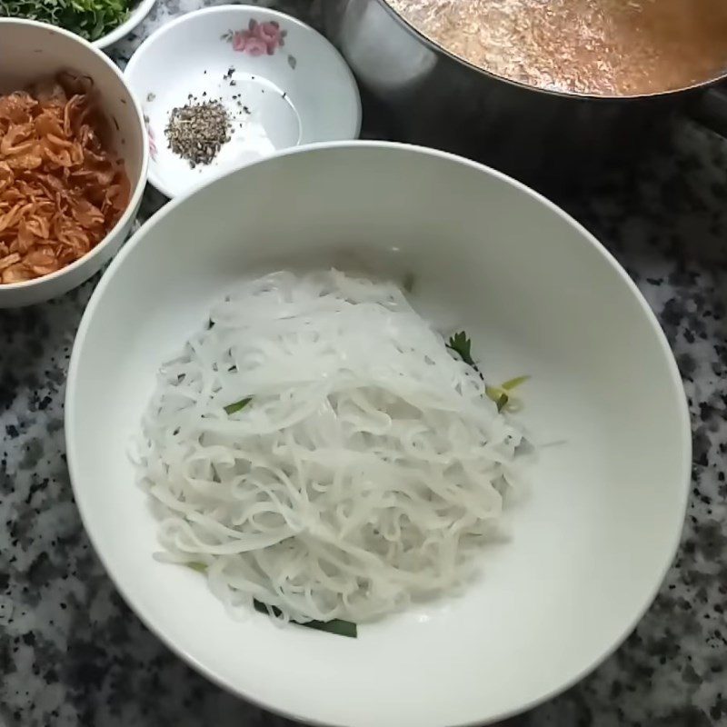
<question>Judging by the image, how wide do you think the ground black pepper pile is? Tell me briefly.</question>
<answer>25 millimetres, roughly.</answer>
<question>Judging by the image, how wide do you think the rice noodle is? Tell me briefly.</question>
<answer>119 millimetres, roughly.</answer>
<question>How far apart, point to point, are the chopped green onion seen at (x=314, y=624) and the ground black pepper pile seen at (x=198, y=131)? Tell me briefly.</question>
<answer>I'd say 196 millimetres.</answer>
